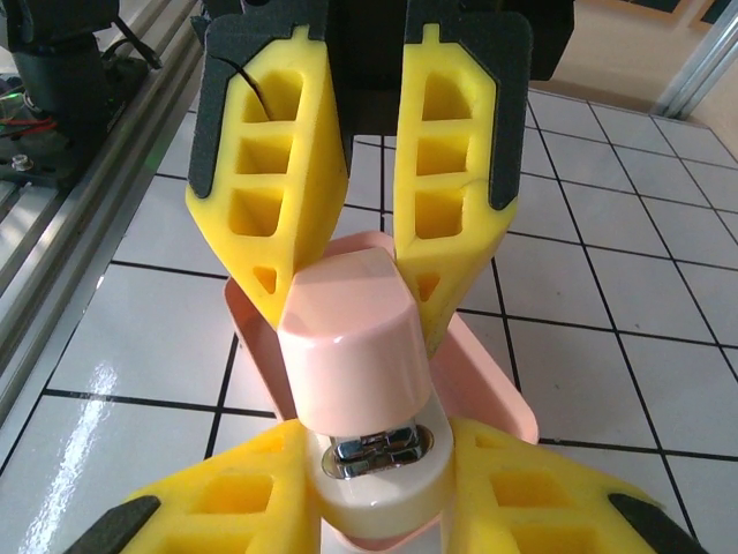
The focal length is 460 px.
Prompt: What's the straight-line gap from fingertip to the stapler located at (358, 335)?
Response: 36 mm

